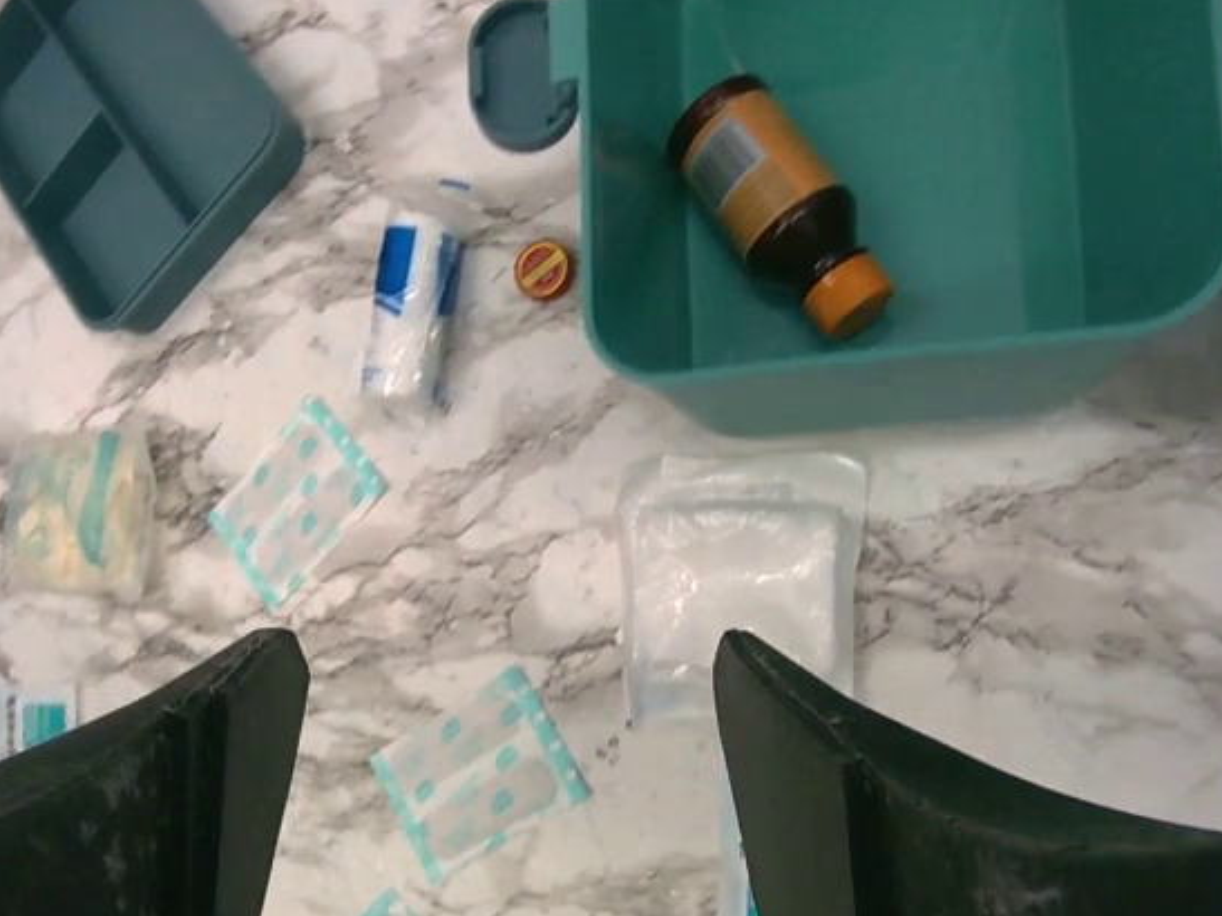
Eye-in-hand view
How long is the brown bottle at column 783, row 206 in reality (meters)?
0.104 m.
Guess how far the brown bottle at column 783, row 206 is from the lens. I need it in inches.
12.1 in.
